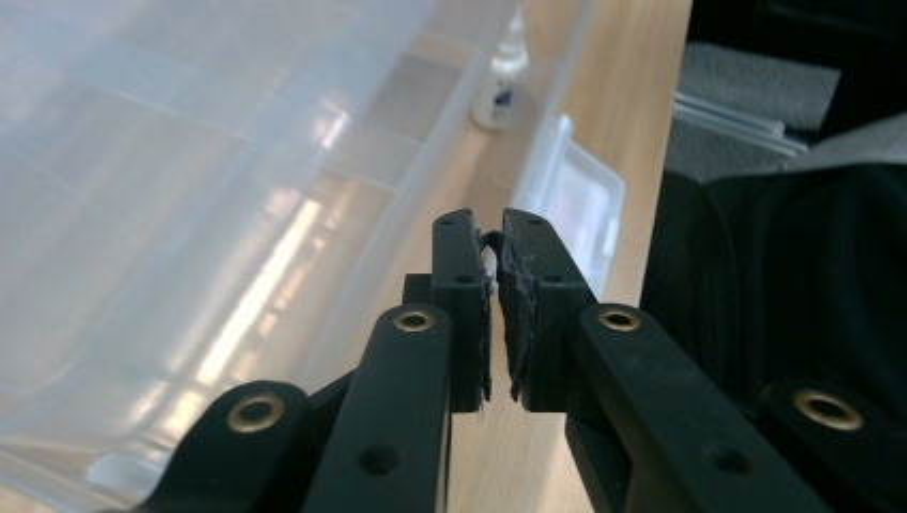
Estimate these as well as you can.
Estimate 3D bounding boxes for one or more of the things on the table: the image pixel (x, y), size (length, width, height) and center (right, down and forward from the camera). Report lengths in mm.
1. white plastic bottle: [495, 103]; [28, 27, 67]; [29, -113, 299] mm

